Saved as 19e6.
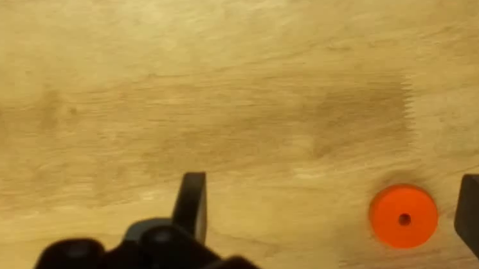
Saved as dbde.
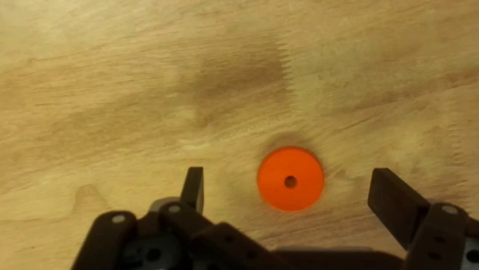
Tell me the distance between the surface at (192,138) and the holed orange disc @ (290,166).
Around 5.9 cm.
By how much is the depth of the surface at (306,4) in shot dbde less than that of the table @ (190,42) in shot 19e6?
10.4 cm.
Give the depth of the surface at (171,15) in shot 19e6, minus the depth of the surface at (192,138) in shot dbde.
9.1 cm.
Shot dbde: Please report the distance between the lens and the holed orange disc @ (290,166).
Around 17.4 cm.
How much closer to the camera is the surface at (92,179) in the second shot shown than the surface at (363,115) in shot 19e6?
8.0 cm.
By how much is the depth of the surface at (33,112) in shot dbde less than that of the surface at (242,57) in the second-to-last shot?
8.6 cm.
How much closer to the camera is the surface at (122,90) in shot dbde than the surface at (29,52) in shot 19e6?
10.5 cm.
